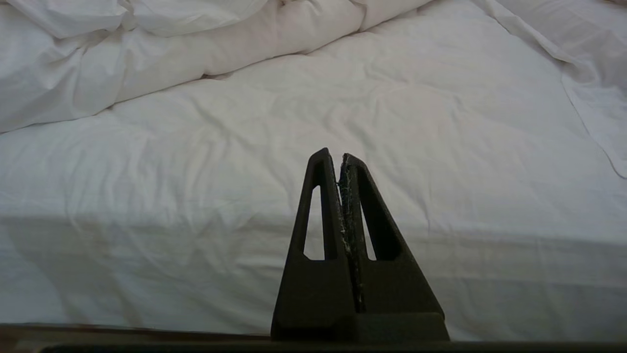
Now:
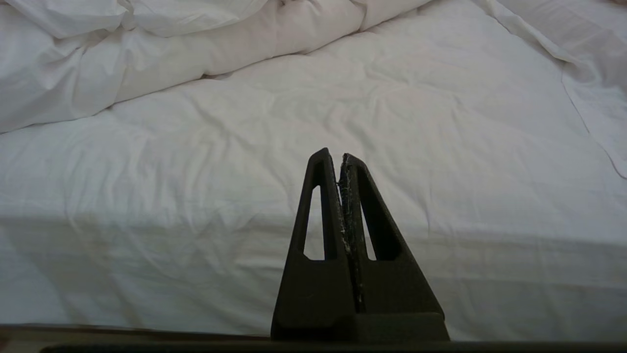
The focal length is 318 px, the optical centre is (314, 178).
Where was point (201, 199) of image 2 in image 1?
[201, 198]
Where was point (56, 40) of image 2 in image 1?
[56, 40]
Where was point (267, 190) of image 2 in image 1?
[267, 190]
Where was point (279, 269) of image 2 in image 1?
[279, 269]
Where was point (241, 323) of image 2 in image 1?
[241, 322]
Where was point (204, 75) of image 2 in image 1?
[204, 75]
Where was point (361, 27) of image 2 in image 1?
[361, 27]
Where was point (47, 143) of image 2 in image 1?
[48, 143]
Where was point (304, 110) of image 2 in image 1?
[304, 110]
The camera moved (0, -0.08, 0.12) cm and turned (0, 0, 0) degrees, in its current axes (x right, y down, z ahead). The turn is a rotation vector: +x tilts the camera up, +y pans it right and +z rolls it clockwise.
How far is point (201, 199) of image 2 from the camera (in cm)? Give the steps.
Match in image 1: (201, 198)
Lens distortion: small
Without the rotation = (201, 198) rotated by (0, 0, 0) degrees = (201, 198)
Disparity in y = 198 - 199 = -1 px, too small to triangulate
Estimated depth ≈ 37.0 cm
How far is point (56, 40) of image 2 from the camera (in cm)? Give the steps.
Match in image 1: (56, 40)
Lens distortion: small
Without the rotation = (56, 40) rotated by (0, 0, 0) degrees = (56, 40)
Disparity in x = 56 - 56 = 0 px, too small to triangulate
Estimated depth ≈ 44.9 cm
